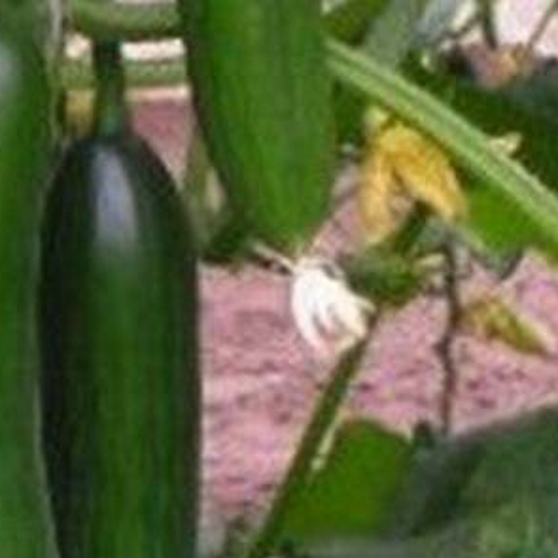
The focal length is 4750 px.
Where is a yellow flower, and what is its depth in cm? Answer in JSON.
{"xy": [405, 180], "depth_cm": 109.7}
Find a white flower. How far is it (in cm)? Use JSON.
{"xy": [328, 307], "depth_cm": 101.0}
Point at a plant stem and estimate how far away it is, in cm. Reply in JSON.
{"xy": [290, 485], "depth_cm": 131.7}
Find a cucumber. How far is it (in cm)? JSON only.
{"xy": [122, 454], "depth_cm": 104.6}
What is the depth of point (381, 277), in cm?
121.5
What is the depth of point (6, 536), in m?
1.00
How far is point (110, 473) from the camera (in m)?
1.04
